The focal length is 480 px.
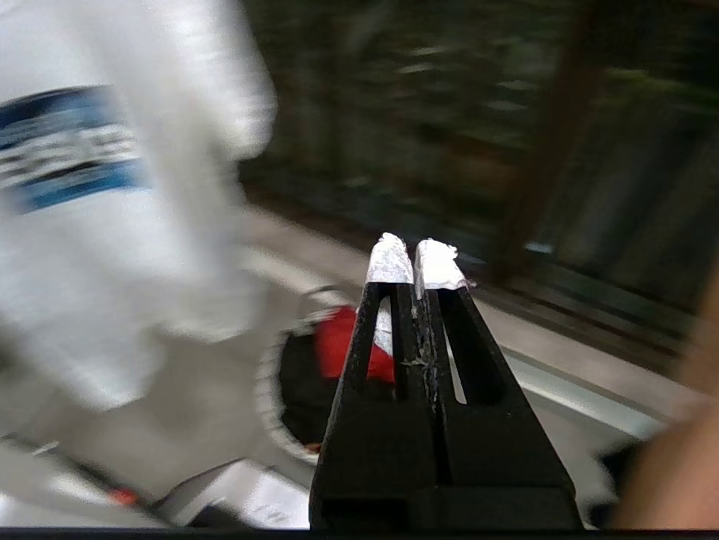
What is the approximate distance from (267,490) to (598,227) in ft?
2.939

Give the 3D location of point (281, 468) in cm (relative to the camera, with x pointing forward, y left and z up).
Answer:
(124.4, 20.3, -51.0)

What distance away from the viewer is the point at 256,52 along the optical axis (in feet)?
3.333

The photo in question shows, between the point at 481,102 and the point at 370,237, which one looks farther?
the point at 370,237

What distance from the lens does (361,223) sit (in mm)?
1330

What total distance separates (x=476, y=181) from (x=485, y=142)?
106mm

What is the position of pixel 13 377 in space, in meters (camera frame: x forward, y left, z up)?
(1.443, 1.031, -0.320)

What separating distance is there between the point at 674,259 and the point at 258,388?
1116 mm

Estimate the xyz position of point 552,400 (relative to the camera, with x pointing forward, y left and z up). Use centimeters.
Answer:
(136.8, -55.1, -37.4)

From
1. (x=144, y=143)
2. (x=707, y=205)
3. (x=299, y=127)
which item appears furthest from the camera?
(x=299, y=127)

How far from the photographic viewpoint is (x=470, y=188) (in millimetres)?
1043

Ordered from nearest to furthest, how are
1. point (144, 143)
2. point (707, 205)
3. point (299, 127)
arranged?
point (144, 143) < point (707, 205) < point (299, 127)

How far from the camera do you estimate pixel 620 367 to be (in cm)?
112.9

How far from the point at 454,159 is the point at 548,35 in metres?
0.325

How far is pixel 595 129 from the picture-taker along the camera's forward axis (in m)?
0.795

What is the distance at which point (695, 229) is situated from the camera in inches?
33.28

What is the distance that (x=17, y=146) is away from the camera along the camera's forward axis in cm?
52.6

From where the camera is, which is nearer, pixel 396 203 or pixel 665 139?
pixel 665 139

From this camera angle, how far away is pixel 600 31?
677mm

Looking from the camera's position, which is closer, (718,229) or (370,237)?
(718,229)

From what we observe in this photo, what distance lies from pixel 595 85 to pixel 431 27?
280mm

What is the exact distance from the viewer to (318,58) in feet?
3.135

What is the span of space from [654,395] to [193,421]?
3.961 ft
